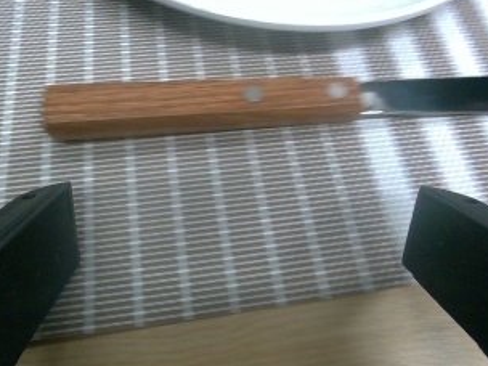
**Question:** Suppose the image is cut down the middle and the two halves trade places. Would the wooden handle then sit in the left-hand half?
**Answer:** No.

**Question:** After flipping this image so left swaps with right, is the wooden handle on the right or left?
**Answer:** Right.

